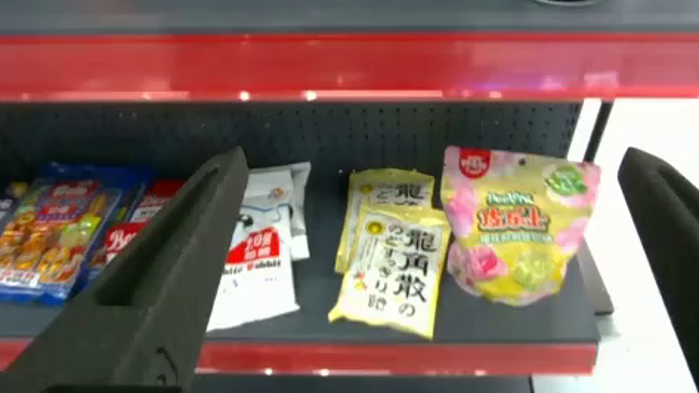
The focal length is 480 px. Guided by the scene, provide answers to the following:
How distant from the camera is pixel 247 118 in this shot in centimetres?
74.3

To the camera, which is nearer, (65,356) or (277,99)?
(65,356)

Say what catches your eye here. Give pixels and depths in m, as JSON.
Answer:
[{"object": "pink-green bag", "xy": [520, 226], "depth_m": 0.549}]

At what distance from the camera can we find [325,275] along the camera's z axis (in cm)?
67.1

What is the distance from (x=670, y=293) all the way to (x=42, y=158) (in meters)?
0.940

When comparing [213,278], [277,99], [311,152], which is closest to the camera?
[213,278]

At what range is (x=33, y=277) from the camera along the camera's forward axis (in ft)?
2.247

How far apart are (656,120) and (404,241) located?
1.428 meters

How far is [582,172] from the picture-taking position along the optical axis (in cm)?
50.4

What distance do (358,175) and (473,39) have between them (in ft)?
1.668

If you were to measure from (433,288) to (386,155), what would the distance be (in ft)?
0.784

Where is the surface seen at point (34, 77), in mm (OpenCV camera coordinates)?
(-199, -76, 326)

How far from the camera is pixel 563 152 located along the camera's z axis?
2.400 ft

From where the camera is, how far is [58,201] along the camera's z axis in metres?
0.769

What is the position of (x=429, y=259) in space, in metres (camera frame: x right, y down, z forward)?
(0.110, 0.085, 0.653)

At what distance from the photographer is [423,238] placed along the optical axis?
678 millimetres

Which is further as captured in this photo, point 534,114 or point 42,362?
point 534,114

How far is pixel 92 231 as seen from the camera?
0.732 m
